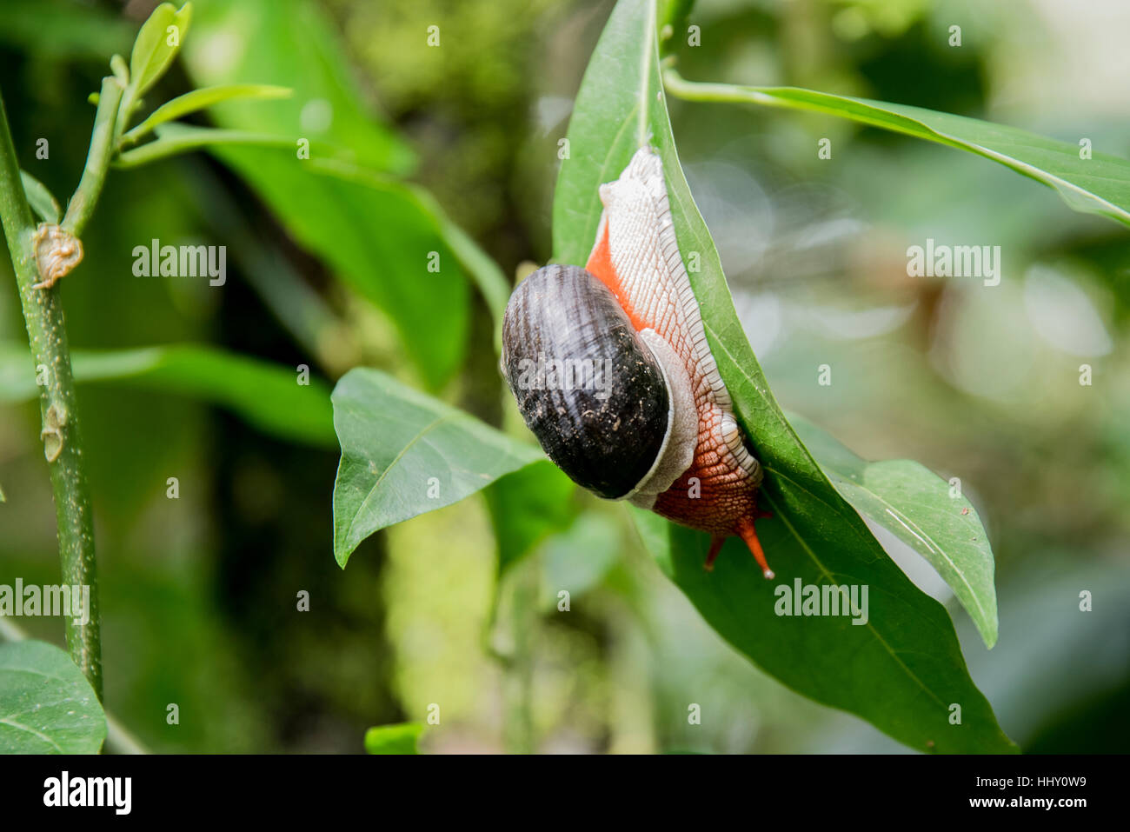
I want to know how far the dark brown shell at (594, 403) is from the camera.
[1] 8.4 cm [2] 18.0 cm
[2]
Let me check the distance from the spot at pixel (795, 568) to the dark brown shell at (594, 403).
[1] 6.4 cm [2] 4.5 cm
[2]
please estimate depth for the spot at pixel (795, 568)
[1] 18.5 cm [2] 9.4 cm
[1]
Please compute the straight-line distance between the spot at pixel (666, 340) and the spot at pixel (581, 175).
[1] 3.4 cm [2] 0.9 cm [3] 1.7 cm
[1]
